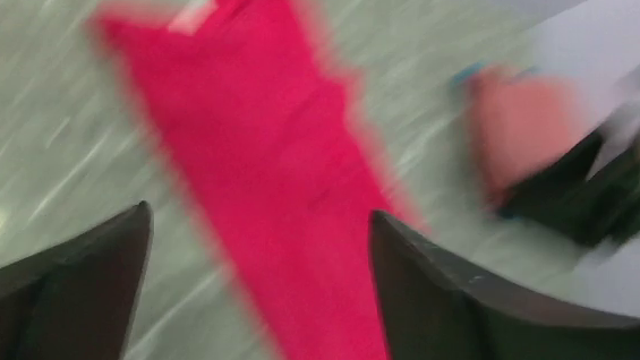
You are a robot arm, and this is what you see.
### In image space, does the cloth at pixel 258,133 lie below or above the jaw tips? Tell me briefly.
The cloth at pixel 258,133 appears above the jaw tips in the image.

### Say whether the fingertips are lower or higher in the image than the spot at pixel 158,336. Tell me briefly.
In the image, the fingertips appear higher than the spot at pixel 158,336.

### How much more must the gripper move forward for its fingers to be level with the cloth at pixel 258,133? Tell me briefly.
Roughly 21.6 centimeters ahead of the tips.

